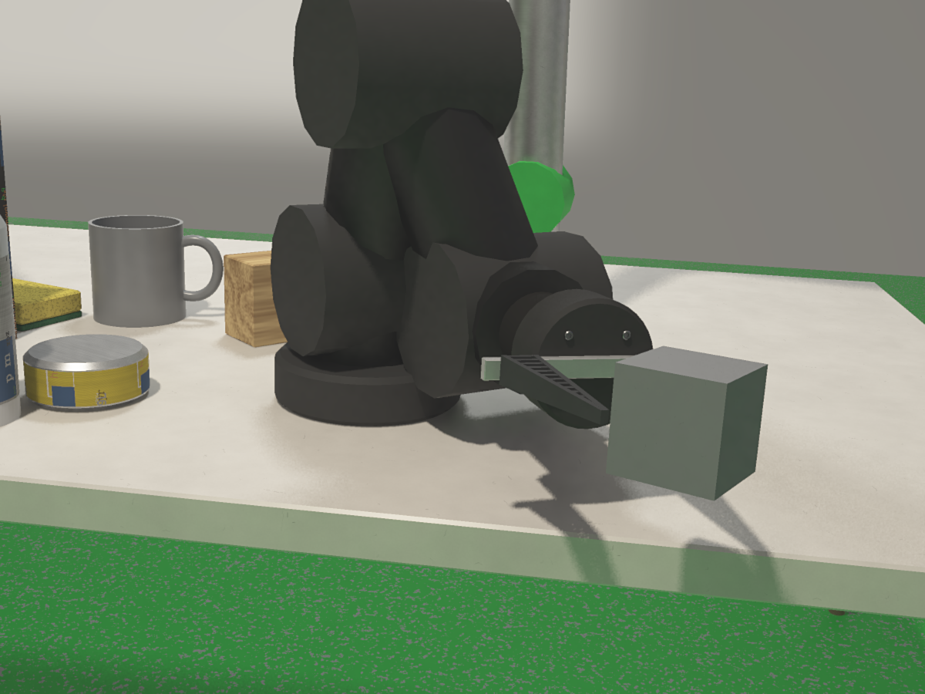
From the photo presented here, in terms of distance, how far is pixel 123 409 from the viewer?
725mm

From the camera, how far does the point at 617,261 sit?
5.085 meters

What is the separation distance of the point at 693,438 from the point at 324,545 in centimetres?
24.0

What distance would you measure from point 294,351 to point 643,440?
14.44 inches

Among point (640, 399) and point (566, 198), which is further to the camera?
point (566, 198)

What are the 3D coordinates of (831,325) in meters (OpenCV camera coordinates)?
(0.375, -0.022, 1.055)

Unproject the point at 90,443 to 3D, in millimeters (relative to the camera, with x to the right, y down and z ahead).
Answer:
(-238, 61, 662)

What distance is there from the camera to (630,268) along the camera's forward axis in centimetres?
130.8

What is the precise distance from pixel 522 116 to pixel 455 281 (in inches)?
10.99

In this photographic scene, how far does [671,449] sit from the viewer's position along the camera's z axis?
0.448 meters

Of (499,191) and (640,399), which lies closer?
(640,399)

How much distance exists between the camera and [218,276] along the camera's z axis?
0.964 metres

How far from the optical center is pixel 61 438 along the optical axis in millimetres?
667

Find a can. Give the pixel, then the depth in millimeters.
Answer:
(86, 372), 707 millimeters

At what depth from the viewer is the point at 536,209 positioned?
0.879m

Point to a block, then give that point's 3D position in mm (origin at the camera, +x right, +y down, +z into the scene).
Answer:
(686, 420), at (95, 31, 442)

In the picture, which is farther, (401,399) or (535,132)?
(535,132)

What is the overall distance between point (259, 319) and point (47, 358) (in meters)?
0.207

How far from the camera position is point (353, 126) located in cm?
62.5
